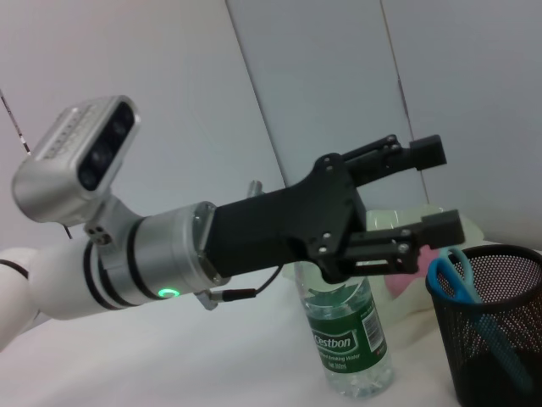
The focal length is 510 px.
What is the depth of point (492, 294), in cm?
41.0
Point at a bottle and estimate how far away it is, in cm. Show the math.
Pixel: (341, 314)
Edges: (313, 336), (378, 317)
Apparent size = sqrt((378 - 313)^2 + (336 - 317)^2) = 68 px
Physical size ≈ 5.7 cm
Distance from the camera = focal length * physical size / apparent size = 510 * 5.7 / 68 = 42.8 cm
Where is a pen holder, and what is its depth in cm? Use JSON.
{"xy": [506, 271], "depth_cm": 39.7}
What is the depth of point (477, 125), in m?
0.574
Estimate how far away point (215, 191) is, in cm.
96.2
